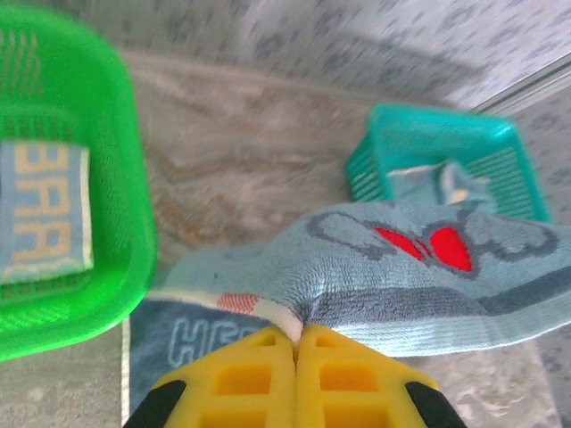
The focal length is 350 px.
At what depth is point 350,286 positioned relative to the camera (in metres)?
0.11

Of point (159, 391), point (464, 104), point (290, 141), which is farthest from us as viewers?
point (464, 104)

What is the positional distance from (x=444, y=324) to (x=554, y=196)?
2.359 feet

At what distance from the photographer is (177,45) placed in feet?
1.46

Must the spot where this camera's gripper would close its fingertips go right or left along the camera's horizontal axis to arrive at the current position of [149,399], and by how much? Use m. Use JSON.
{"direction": "left", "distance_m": 0.025}

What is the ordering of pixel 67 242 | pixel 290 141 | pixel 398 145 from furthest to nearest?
pixel 398 145, pixel 290 141, pixel 67 242

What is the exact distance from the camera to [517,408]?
567 millimetres

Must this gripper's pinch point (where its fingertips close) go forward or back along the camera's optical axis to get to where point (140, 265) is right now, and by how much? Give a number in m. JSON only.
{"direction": "forward", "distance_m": 0.179}

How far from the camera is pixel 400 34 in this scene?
19.51 inches

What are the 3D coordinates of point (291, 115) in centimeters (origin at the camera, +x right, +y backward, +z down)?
(0.2, -50.6, -14.3)

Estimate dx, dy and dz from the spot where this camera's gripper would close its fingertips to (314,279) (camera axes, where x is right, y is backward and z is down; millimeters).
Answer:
(6, -7, -17)

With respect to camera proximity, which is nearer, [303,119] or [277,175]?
[277,175]

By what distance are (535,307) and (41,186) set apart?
0.37m

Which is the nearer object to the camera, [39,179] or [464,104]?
[39,179]

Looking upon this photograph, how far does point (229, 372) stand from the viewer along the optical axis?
0.07 meters

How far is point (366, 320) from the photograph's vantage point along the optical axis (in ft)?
0.35

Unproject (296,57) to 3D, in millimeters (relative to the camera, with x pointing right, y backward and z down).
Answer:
(10, -508, -229)

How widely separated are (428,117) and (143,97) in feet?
1.23

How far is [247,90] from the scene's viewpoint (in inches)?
18.93

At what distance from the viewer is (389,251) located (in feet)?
0.43

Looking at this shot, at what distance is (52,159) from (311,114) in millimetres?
341

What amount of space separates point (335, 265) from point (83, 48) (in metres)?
0.31

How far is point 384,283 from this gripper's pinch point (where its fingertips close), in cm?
4.1

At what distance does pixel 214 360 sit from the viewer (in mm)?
71

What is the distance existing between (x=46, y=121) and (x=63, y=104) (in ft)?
0.08

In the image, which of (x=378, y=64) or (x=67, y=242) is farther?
(x=378, y=64)

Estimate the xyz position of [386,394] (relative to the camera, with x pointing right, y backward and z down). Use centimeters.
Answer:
(1.6, -5.9, 3.1)
